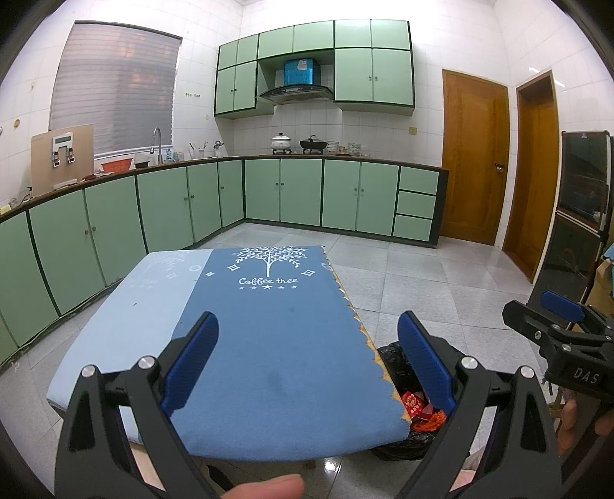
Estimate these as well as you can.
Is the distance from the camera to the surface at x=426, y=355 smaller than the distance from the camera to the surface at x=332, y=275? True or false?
true
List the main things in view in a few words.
Cabinets, table, doors, window, range hood, pots, gripper
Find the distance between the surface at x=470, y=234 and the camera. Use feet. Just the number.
8
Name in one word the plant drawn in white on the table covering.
Tree
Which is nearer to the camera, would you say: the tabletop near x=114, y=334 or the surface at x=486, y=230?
tabletop near x=114, y=334
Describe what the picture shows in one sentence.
A tiled kitchen with green cabinets along the walls and wooden doors on the right, with a blue-covered table in the foreground and black and blue gripper fingers at the bottom.
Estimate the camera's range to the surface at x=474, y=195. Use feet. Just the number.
7
